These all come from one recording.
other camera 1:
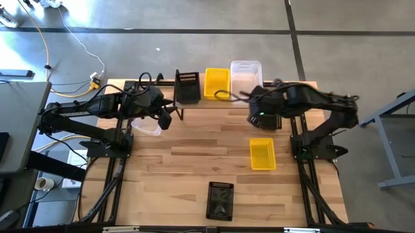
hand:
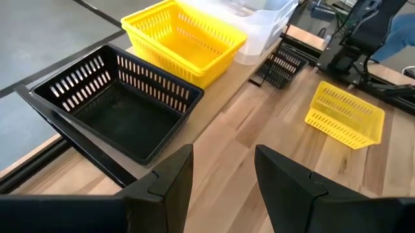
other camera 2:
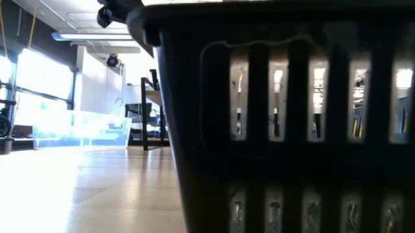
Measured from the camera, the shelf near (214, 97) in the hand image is 32 centimeters away.
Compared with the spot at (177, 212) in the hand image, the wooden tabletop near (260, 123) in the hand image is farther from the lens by 42 centimeters.
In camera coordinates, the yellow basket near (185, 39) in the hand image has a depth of 40 centimeters.
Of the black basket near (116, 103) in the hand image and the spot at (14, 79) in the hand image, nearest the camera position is the black basket near (116, 103) in the hand image.
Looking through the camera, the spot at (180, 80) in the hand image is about 25 centimeters away.
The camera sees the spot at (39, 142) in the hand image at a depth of 131 centimeters.
